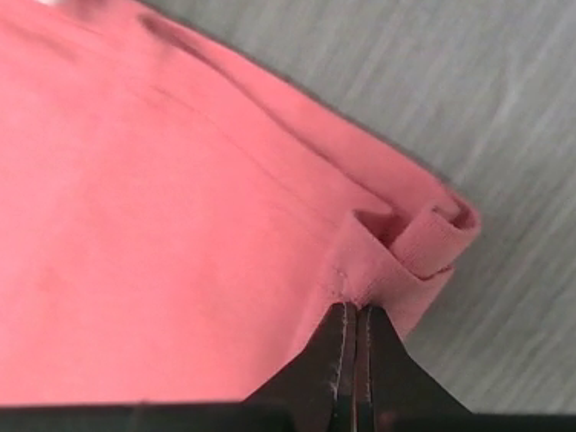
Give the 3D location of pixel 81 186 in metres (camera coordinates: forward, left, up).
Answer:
(0.212, 0.068, 0.010)

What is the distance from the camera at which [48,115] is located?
0.710 feet

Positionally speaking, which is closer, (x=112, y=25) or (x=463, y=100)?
(x=463, y=100)

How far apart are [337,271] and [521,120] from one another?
0.064 metres

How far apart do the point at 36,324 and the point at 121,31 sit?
4.20 inches

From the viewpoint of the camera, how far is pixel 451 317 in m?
0.161

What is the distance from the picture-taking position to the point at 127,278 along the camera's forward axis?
0.673 feet

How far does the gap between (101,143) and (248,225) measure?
0.060 meters

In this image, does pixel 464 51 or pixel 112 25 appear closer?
pixel 464 51

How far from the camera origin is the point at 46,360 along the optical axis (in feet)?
0.734

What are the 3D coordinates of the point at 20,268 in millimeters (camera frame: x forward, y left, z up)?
(228, 95, -19)

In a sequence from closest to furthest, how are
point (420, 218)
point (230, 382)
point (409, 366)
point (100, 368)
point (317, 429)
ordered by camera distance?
point (317, 429) → point (409, 366) → point (420, 218) → point (230, 382) → point (100, 368)

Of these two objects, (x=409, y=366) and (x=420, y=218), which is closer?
(x=409, y=366)

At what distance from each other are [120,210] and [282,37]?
77 mm

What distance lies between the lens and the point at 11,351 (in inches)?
9.13

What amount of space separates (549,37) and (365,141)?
0.180 feet

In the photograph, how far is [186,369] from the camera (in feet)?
0.642

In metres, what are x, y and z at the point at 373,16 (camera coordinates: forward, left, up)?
(0.169, -0.024, 0.056)

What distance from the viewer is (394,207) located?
0.163m

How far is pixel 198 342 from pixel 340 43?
101 millimetres

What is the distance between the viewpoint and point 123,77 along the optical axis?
0.657 feet

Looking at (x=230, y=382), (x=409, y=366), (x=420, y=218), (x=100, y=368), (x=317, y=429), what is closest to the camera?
(x=317, y=429)

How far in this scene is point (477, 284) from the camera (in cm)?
15.8
